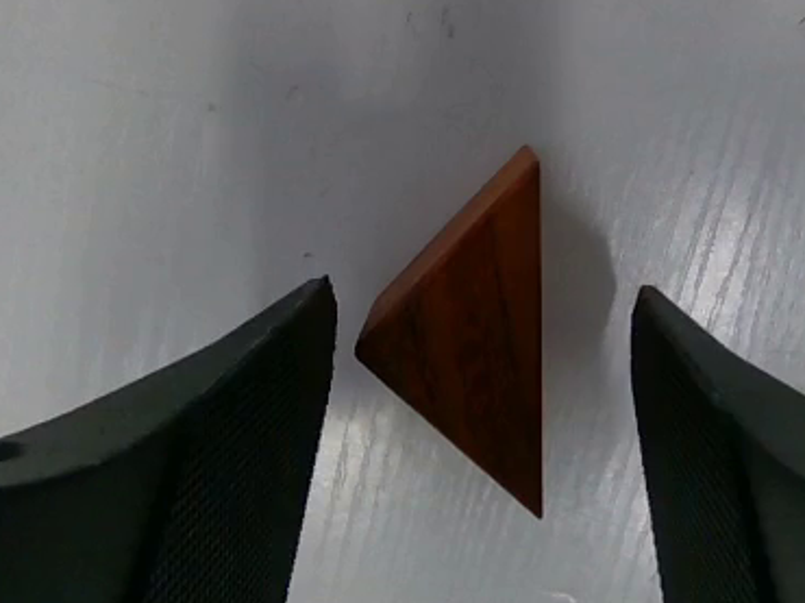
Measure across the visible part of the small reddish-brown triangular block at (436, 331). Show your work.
Physical span ≈ 2.8 cm
Opposite edges: (362, 331), (540, 331)
Apparent span = 540 − 362 = 178 px
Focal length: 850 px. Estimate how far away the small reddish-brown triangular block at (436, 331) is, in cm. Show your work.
Depth = focal length × physical span ÷ apparent span = 850 × 2.8 ÷ 178 = 13.4 cm
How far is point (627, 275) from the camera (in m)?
0.16
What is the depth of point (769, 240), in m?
0.16
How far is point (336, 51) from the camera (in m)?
0.15
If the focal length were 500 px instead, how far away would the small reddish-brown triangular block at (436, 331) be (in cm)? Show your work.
Depth = focal length × physical span ÷ apparent span = 500 × 2.8 ÷ 178 = 7.9 cm
